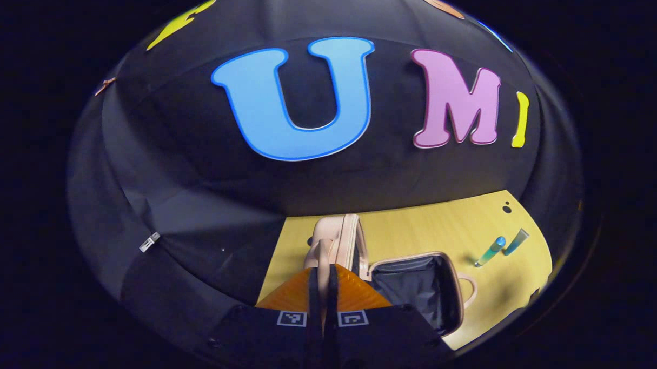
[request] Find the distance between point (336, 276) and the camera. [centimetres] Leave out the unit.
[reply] 11.1
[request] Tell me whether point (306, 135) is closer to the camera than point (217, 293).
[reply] yes
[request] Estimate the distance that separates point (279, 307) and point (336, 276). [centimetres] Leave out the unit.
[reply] 5.3
